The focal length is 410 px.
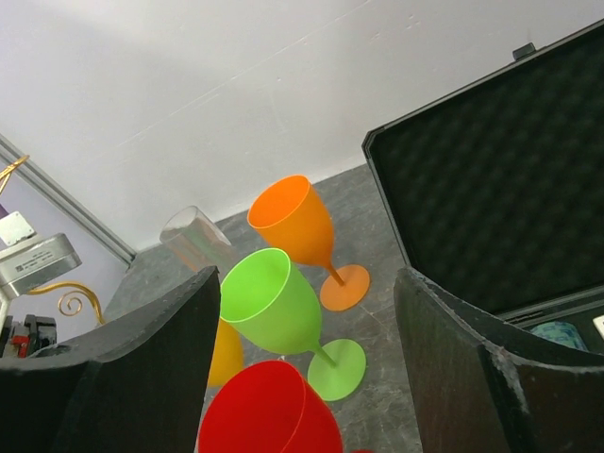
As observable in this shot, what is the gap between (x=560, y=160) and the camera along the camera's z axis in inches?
13.61

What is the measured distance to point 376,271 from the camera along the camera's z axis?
0.536 metres

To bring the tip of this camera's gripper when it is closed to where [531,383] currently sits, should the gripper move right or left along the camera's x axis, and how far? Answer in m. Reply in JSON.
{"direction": "right", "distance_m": 0.030}

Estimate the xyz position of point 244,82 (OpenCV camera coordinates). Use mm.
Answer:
(-98, -249, 707)

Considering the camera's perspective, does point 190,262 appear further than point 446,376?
Yes

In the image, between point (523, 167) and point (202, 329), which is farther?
point (523, 167)

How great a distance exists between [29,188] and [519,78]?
0.966m

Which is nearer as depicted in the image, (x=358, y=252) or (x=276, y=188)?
(x=276, y=188)

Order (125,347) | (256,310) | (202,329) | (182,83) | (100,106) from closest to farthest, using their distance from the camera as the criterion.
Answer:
(125,347) < (202,329) < (256,310) < (182,83) < (100,106)

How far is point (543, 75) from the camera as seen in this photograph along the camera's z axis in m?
0.351

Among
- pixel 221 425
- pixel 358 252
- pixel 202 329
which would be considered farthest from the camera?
pixel 358 252

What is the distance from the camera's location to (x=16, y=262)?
238mm

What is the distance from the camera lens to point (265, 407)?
1.012 feet

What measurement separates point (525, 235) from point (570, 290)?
57 mm

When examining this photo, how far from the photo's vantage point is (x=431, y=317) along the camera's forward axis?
102 millimetres

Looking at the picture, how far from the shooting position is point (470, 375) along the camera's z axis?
0.256 ft

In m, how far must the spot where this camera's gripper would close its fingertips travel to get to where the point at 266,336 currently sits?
0.227

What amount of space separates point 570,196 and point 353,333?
268 mm

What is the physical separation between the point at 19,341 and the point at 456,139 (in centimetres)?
37.1

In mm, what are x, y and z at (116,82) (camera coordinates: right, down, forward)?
(-336, -261, 746)

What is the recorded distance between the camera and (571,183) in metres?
0.341

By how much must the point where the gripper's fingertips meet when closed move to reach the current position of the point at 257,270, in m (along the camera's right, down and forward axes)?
(-0.047, 0.027, 0.261)

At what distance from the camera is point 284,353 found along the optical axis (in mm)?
388

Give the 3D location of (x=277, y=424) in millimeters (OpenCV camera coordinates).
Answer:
(-18, 153, 313)

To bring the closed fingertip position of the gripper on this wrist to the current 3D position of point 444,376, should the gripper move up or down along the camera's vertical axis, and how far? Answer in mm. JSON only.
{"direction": "down", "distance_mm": 17}

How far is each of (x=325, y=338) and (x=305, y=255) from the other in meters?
0.115

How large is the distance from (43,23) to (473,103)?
712mm
